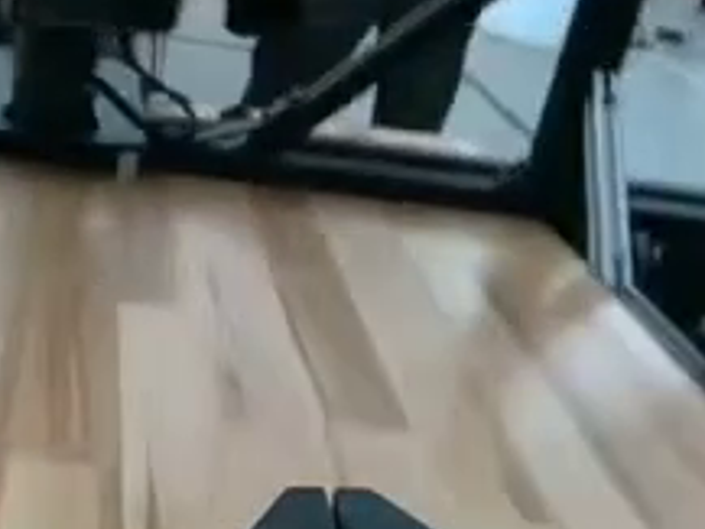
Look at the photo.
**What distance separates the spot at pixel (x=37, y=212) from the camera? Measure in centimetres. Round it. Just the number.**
62

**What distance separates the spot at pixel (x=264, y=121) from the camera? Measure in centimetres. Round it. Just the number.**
75

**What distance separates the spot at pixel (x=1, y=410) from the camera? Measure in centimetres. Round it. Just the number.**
43

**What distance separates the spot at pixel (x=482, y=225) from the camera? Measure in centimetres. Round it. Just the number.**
78

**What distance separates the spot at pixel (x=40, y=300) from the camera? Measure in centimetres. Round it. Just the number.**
52

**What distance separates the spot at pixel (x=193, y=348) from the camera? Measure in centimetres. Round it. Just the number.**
51

